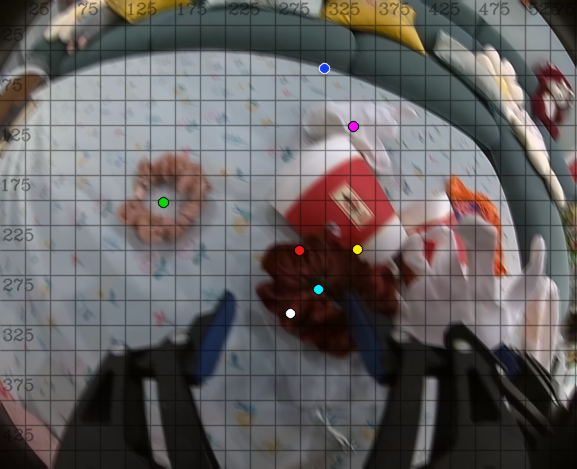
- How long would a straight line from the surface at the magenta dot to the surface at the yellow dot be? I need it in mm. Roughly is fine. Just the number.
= 109
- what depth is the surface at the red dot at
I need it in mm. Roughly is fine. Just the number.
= 125
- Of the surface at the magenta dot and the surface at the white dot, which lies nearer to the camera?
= surface at the white dot
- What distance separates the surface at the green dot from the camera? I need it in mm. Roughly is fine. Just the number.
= 149
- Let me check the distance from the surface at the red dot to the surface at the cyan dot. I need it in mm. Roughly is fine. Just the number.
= 24
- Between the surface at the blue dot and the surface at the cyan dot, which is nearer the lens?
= surface at the cyan dot
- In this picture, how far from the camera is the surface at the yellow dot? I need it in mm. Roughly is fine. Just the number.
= 131
